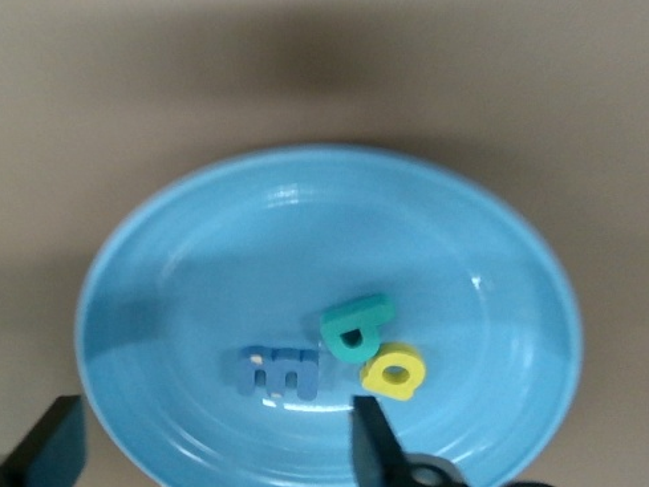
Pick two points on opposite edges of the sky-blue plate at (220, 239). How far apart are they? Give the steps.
Actual span ≈ 19.3 cm
Opposite edges: (85, 391), (567, 279)
Span in pixels = √((567 - 85)² + (391 - 279)²) = 495 px
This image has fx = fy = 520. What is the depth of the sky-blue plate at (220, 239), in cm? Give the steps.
Depth = focal length · actual span / span in pixels = 520 · 19.3 / 495 = 20.3 cm
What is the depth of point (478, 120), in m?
0.18
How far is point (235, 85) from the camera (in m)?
0.19
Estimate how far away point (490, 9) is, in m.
0.17
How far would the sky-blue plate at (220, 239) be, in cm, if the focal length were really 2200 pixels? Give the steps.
Depth = focal length · actual span / span in pixels = 2200 · 19.3 / 495 = 85.8 cm
